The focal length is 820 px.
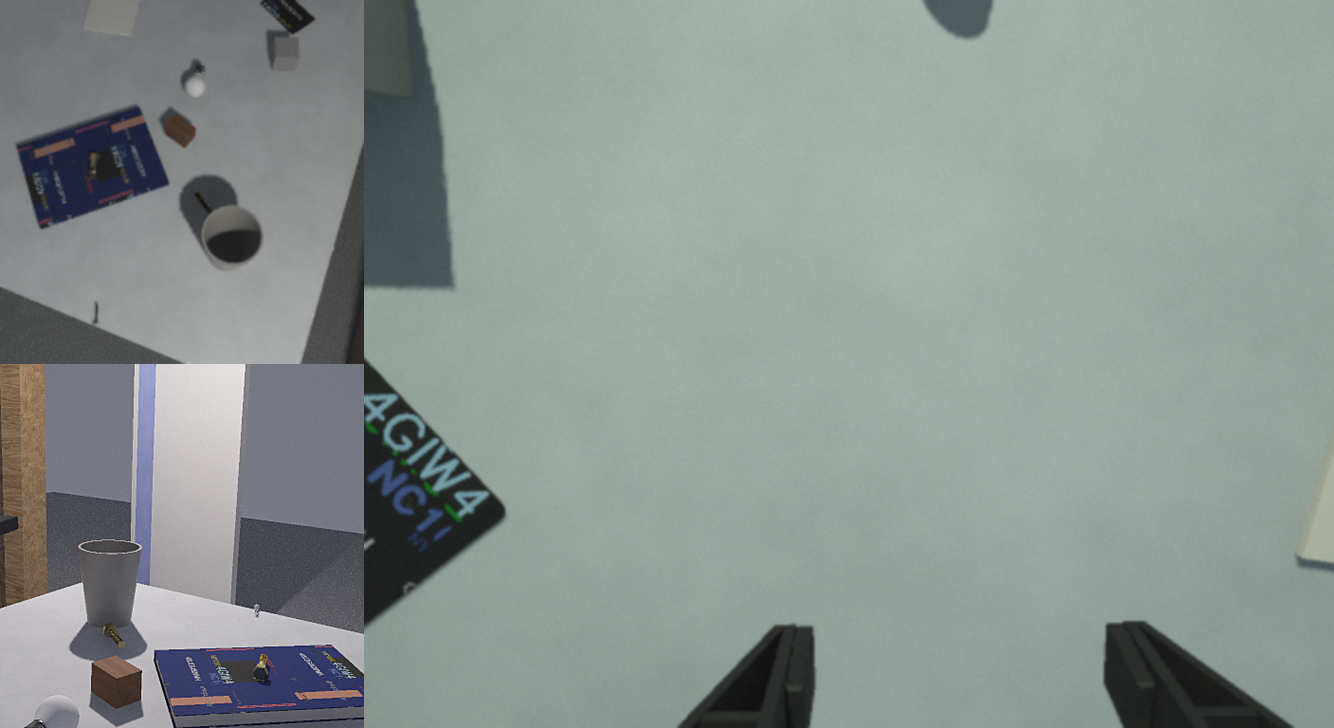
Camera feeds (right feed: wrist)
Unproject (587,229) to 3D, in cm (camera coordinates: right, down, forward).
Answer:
(-6.2, -3.2, 19.7)

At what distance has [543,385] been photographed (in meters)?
0.205

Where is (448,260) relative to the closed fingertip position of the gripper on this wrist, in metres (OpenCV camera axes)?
(-0.109, -0.063, 0.089)

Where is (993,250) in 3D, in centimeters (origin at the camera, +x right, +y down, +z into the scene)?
(3.5, -2.8, 19.8)

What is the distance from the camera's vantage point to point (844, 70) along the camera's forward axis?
0.621ft

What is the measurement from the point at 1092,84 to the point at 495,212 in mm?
143

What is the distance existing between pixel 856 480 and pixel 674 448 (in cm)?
4.7

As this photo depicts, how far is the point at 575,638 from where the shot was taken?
8.67 inches

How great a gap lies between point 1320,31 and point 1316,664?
16.6 centimetres

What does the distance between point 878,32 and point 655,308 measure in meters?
0.083

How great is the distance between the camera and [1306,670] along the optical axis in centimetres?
22.4

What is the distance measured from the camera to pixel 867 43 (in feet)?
0.617

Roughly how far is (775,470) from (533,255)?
7.8 cm

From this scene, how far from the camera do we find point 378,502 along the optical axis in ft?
0.692

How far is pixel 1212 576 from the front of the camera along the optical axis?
8.57 inches

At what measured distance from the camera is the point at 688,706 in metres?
0.225

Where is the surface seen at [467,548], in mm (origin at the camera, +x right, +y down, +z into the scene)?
(-97, 47, 215)

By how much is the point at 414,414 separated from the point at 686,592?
0.261ft

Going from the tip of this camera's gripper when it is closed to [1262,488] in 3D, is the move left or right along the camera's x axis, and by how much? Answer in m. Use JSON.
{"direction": "right", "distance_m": 0.094}

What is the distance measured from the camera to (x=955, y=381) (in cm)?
20.5
